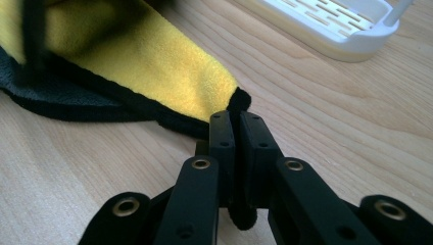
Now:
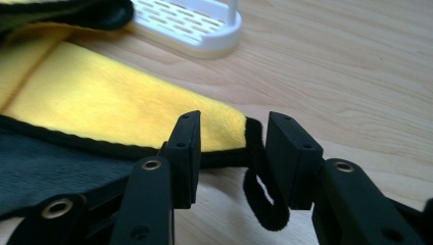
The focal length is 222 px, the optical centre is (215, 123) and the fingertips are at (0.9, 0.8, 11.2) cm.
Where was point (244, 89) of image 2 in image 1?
[391, 109]
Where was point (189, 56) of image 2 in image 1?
[319, 53]
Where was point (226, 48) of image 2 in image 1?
[370, 52]
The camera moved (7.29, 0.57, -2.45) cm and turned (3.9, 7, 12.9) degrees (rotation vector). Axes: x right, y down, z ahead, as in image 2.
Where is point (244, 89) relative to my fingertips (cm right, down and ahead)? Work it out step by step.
Match in image 1: (391, 109)
Lens distortion: small
Corrected for the turn = (391, 109) rotated by (-3.9, -7, -12.9) degrees = (345, 92)
Shift in x = 345 − 244 = 101 px
Pixels from centre = 345 − 215 = 130 px
Depth = (focal length × move right − pixels from centre × move ahead) / shift = (222 × 7.29 − 130 × (-2.45)) / 101 = (1618.38 − (-318.5)) / 101 = 1936.88 / 101 = 19.2 cm
Right of the camera = (x − centre x) × depth / focal length = (244 − 215) × 19.2 / 222 = 2.5 cm
Down from the camera = (y − centre y) × depth / focal length = (89 − 123) × 19.2 / 222 = -2.9 cm
From the fingertips = (right, down, depth) − fingertips = (2.5, -2.9, 19.2) − (0.9, 0.8, 11.2) = (1.6, -3.7, 8.0) cm
Would closing now pinch that exact spot? no
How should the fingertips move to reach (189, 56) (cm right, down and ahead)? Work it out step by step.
Match in image 1: (319, 53)
Lens distortion: small
Corrected for the turn = (319, 53) rotated by (-3.9, -7, -12.9) degrees = (271, 55)
Shift in x = 271 − 189 = 82 px
Pixels from centre = 271 − 215 = 56 px
Depth = (focal length × move right − pixels from centre × move ahead) / shift = (222 × 7.29 − 56 × (-2.45)) / 82 = (1618.38 − (-137.2)) / 82 = 1755.58 / 82 = 21.4 cm
Right of the camera = (x − centre x) × depth / focal length = (189 − 215) × 21.4 / 222 = -2.5 cm
Down from the camera = (y − centre y) × depth / focal length = (56 − 123) × 21.4 / 222 = -6.5 cm
From the fingertips = (right, down, depth) − fingertips = (-2.5, -6.5, 21.4) − (0.9, 0.8, 11.2) = (-3.4, -7.3, 10.2) cm
Would closing now pinch that exact spot? no
